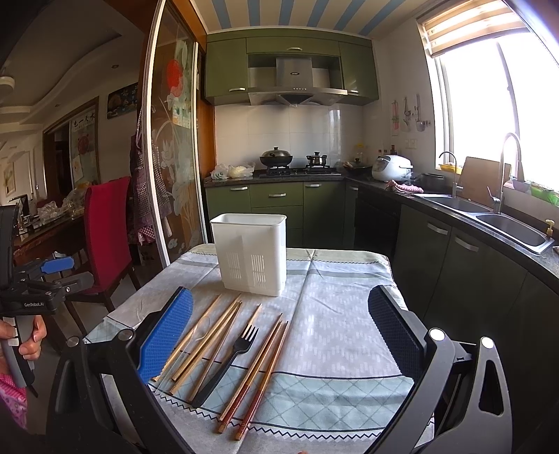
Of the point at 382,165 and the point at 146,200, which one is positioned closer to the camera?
the point at 146,200

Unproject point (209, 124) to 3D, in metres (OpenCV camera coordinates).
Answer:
(-0.724, -1.131, 2.018)

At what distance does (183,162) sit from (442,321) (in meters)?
1.796

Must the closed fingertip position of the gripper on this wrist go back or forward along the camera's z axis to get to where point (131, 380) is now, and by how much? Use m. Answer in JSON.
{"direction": "back", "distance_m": 0.085}

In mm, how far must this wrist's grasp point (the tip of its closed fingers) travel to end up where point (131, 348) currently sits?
91

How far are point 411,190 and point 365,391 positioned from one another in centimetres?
116.0

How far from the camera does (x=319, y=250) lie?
619mm

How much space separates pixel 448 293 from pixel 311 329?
723 millimetres

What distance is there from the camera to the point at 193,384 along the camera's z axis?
0.227 metres

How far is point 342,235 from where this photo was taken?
6.723 feet

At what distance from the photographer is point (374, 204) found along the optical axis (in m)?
1.337

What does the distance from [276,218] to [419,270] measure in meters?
0.865

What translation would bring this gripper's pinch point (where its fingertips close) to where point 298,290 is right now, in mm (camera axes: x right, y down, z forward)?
(43, 90, 318)

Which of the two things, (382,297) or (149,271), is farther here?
(149,271)

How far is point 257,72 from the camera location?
6.292ft

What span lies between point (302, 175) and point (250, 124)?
0.888 meters

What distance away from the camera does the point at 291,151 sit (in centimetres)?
225.9

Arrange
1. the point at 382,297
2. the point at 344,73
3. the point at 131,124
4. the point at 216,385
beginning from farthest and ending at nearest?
the point at 131,124
the point at 344,73
the point at 216,385
the point at 382,297

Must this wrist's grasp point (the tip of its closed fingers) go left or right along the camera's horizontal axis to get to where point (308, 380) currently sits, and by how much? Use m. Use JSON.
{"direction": "right", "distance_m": 0.040}

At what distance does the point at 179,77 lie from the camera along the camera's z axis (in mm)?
1117

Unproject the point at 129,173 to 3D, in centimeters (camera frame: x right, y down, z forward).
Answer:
(-193.8, -74.6, 225.0)

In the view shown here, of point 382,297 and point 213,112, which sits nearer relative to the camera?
point 382,297

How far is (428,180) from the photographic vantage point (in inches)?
46.87

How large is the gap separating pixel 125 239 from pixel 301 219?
1467mm

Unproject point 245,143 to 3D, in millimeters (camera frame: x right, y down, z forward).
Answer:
(-354, -958, 2205)

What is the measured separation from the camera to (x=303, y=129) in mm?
2189

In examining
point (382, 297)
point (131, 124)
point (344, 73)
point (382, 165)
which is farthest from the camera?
point (131, 124)
